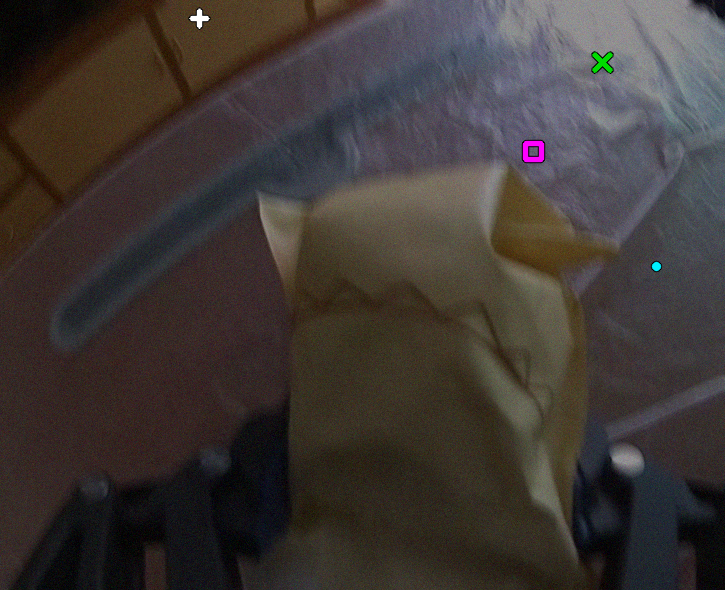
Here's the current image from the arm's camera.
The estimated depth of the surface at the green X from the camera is 184 millimeters.
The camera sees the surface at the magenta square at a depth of 160 millimeters.
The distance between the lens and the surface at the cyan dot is 131 millimeters.
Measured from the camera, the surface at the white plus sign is 1140 millimeters away.
